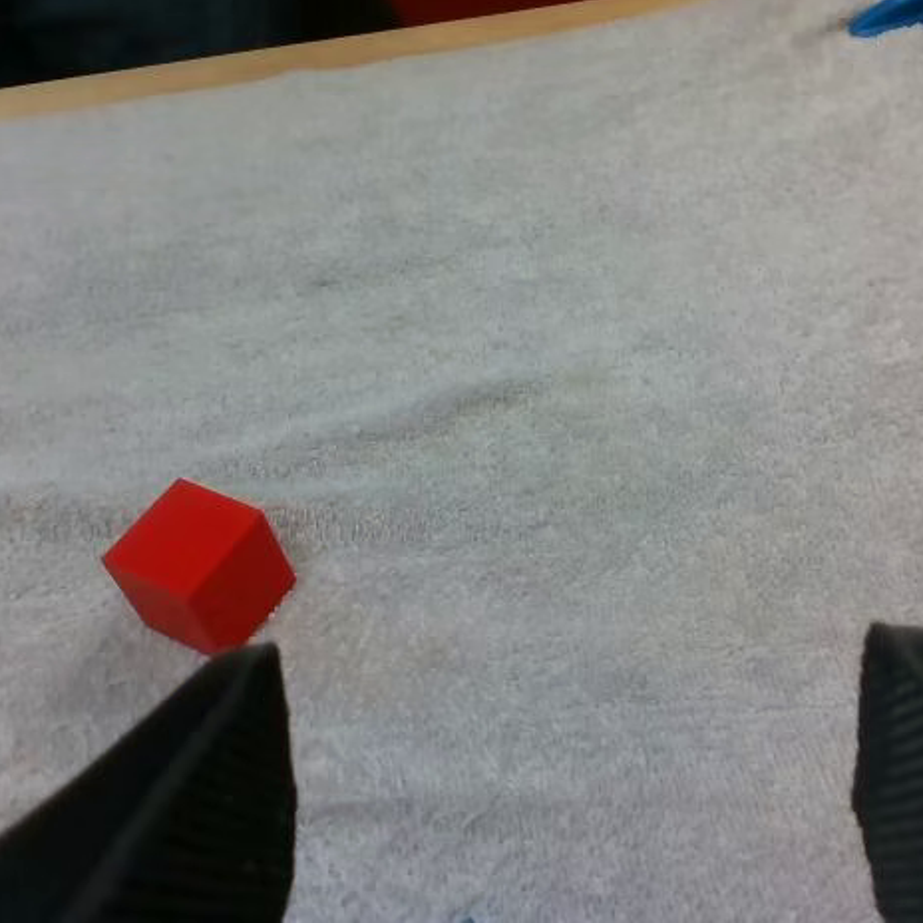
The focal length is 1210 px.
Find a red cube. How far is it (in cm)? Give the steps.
Position in the image: (201, 565)
Opposite edges: (147, 510), (260, 623)
Apparent size = √((260 - 147)² + (623 - 510)²) = 160 px
Actual size ≈ 5.1 cm
Distance = focal length · actual size / apparent size = 1210 · 5.1 / 160 = 38.6 cm
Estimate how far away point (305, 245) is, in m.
0.543
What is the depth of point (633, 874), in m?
0.324
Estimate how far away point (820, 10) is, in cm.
59.6
